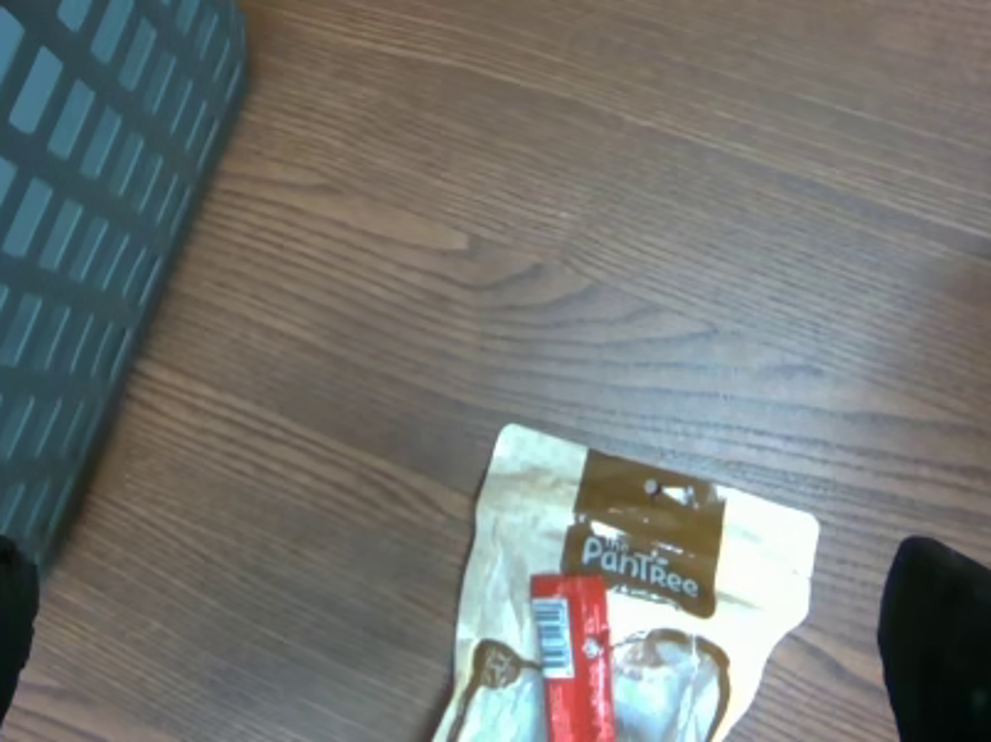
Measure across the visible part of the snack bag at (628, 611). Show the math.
True size ≈ 14.5 cm
Opposite edges: (463, 581), (778, 639)
Apparent size = √((778 − 463)² + (639 − 581)²) = 320 px
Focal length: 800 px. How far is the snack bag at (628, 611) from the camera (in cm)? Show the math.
Distance from the camera = focal length × true size ÷ apparent size = 800 × 14.5 ÷ 320 = 36.2 cm
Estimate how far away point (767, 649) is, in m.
0.362
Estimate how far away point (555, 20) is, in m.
0.438
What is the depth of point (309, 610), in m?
0.390
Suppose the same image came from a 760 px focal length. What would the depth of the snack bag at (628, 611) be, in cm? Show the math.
Distance from the camera = focal length × true size ÷ apparent size = 760 × 14.5 ÷ 320 = 34.4 cm
